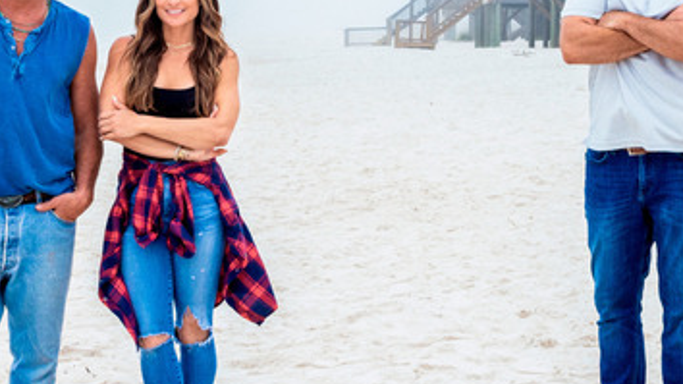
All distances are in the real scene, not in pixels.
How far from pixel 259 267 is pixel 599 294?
1.14 meters

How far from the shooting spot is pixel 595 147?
170 inches

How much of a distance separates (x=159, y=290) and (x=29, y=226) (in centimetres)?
44

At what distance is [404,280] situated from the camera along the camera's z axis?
8.14 meters

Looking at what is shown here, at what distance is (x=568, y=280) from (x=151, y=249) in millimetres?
4408

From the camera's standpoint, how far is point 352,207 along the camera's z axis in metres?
11.0

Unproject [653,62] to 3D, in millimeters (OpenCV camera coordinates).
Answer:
(996, -413, 4181)

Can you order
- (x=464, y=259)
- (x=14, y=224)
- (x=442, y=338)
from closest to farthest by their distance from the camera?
(x=14, y=224) → (x=442, y=338) → (x=464, y=259)

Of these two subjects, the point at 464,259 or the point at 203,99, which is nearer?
the point at 203,99

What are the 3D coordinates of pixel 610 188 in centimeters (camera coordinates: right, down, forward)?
(88, -1, 428)

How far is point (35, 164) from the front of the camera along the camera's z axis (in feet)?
12.9

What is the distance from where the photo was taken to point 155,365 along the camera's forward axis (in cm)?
407

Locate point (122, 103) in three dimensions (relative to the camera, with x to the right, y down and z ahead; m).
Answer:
(-0.68, -0.28, 4.07)

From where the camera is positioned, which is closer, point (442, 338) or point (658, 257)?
point (658, 257)

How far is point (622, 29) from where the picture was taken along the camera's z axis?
4.12m

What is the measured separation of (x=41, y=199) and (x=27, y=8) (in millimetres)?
584

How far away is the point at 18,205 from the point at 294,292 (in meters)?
4.06

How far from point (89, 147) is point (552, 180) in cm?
815

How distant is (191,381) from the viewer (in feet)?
13.7

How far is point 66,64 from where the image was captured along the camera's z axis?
398 centimetres

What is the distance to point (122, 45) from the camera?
4.16m

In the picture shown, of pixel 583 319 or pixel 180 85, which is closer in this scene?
pixel 180 85

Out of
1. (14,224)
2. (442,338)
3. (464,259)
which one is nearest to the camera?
(14,224)
